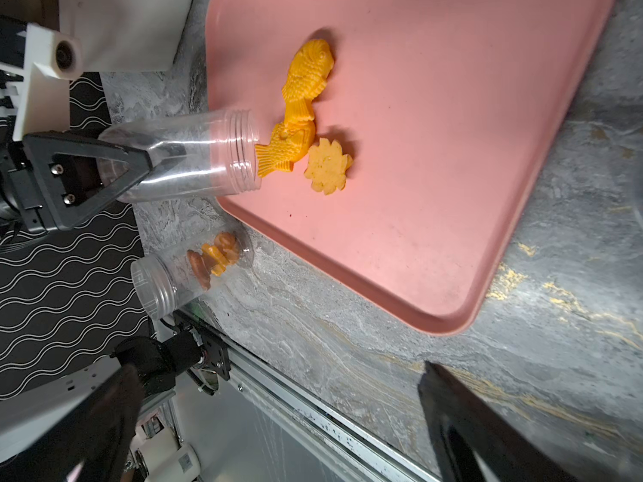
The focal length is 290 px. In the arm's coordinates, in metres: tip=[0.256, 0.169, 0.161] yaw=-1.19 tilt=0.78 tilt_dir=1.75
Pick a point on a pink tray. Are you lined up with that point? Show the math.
Pink tray: at (463, 47)
Spot straight below the gripper: (439, 244)
Offset right in the picture ≈ -0.004 m
Offset up in the picture ≈ 0.113 m
Picture right, in the arm's axes = (cos(yaw), sin(yaw)) = (cos(-1.19), sin(-1.19)) = (0.372, -0.928)
Picture up, in the arm's axes = (-sin(yaw), cos(yaw)) = (0.928, 0.372)
Move = offset right × picture right + offset up × picture up = -0.004 × (0.372, -0.928) + 0.113 × (0.928, 0.372) = (0.103, 0.046) m
Target = tip + move = (0.256, 0.169) + (0.103, 0.046) = (0.359, 0.215) m
Length of the move = √(0.103² + 0.046²) = 0.113 m
Lined up (within 0.02 m)? 0.113 ≥ 0.02, so no
